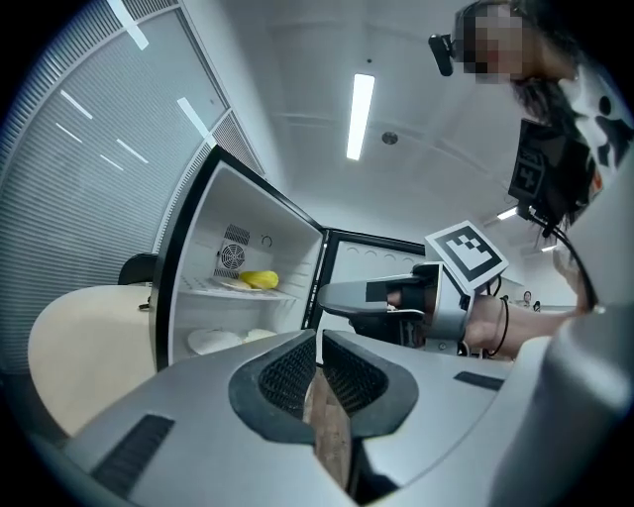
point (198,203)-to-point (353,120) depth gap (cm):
117.8
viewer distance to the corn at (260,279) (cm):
39.6
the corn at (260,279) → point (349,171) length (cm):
331.8
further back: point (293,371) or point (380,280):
point (380,280)
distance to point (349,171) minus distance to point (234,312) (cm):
254.2
